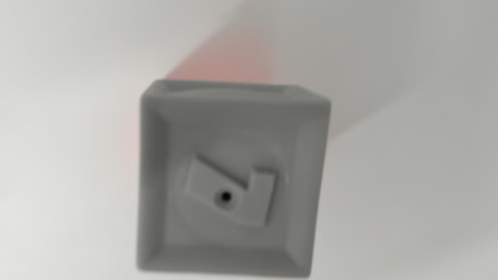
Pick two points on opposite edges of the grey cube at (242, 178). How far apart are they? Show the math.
True size ≈ 5.3 cm
Edges: (141, 174), (320, 182)
Apparent size = √((320 − 141)² + (182 − 174)²) = 179 px
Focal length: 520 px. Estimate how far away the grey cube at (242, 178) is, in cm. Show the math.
Depth = focal length × true size / apparent size = 520 × 5.3 / 179 = 15.4 cm
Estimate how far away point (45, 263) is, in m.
0.276
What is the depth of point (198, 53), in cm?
24.5
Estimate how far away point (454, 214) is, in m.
0.267
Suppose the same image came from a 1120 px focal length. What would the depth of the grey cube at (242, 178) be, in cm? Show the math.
Depth = focal length × true size / apparent size = 1120 × 5.3 / 179 = 33.2 cm
